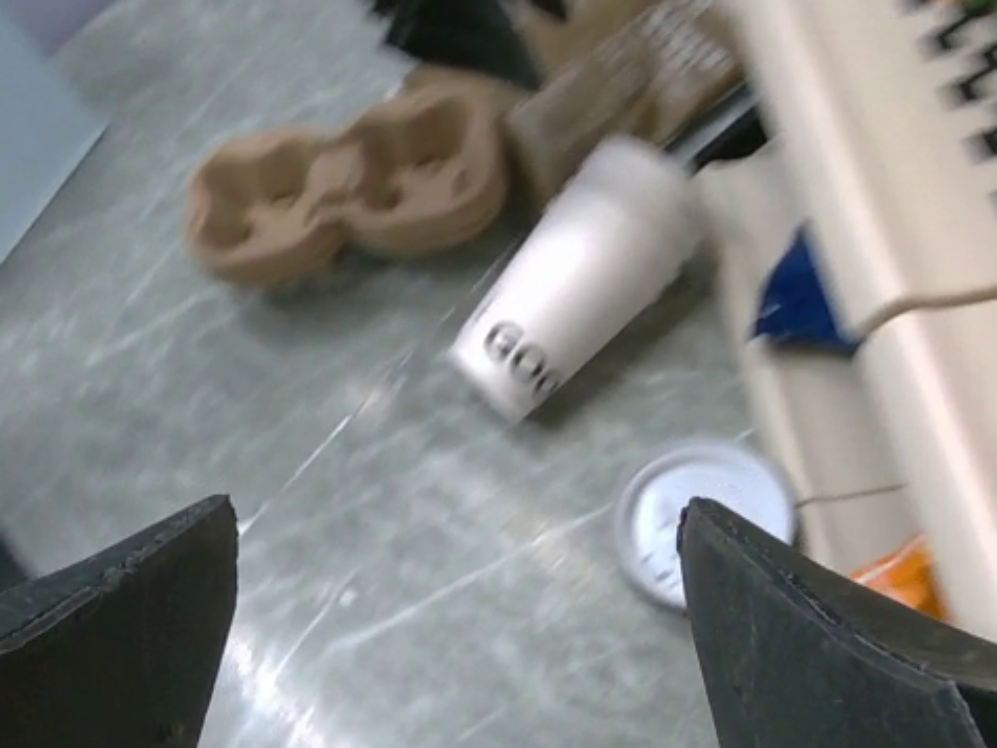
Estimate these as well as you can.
the cup at <614, 239> width estimate: 8 centimetres
max dimension of the cup at <614, 239>: 17 centimetres
the cup at <614, 239> → the lid at <698, 470> length: 14 centimetres
the lid at <698, 470> depth from viewpoint: 45 centimetres
